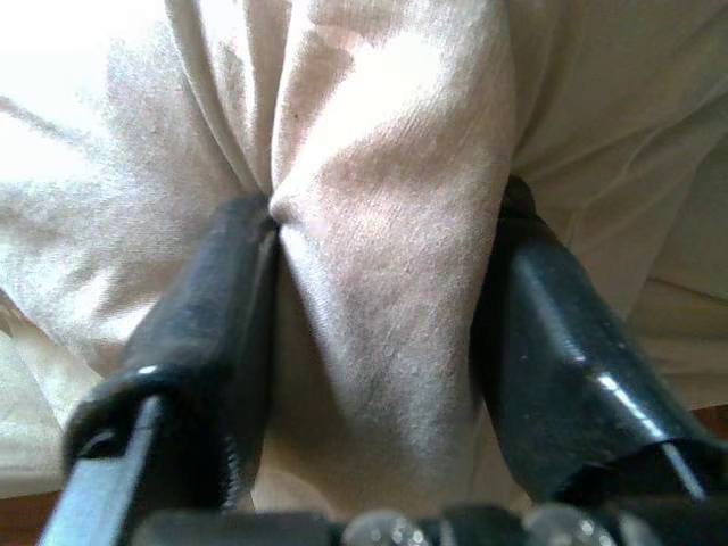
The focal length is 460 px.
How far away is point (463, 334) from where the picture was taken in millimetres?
64

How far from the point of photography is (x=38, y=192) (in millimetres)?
89

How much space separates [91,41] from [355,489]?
3.68 inches

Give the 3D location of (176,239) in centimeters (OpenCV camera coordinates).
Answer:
(-3.6, -0.6, 8.9)

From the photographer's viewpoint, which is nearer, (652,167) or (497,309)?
(497,309)

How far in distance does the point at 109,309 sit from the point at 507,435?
0.260 feet

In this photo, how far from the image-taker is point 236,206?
77mm

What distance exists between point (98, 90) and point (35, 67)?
12mm

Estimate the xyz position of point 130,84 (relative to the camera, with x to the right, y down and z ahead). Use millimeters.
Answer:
(-44, -36, 88)

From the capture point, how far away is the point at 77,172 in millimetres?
90

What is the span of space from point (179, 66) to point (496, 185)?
0.06 m

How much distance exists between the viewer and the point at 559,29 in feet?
0.23

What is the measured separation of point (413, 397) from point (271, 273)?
2.8cm

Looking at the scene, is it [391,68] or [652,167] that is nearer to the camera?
[391,68]

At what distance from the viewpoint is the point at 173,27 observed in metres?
0.08

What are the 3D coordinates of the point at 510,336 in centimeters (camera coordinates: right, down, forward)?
(2.0, 0.9, 6.2)

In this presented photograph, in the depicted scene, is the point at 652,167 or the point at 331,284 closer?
the point at 331,284

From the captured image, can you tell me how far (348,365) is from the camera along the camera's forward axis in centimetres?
6.6

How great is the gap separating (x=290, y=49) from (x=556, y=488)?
7.3cm

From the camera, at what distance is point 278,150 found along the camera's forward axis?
0.246ft

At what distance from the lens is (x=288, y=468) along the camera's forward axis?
0.237 ft
